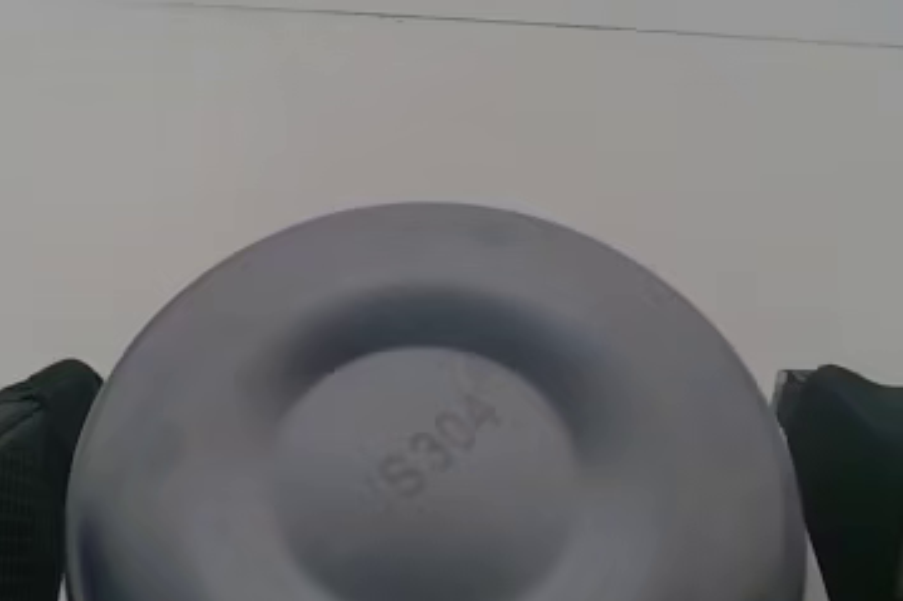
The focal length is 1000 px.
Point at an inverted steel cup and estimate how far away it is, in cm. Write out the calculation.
Position in the image: (433, 539)
Edge pixels: (69, 559), (803, 559)
Size in the image = 803 − 69 = 734 px
True size ≈ 5.2 cm
Depth = focal length × true size ÷ size in the image = 1000 × 5.2 ÷ 734 = 7.1 cm
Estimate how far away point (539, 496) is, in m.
0.067
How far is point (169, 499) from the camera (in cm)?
6.8
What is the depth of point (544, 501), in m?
0.067
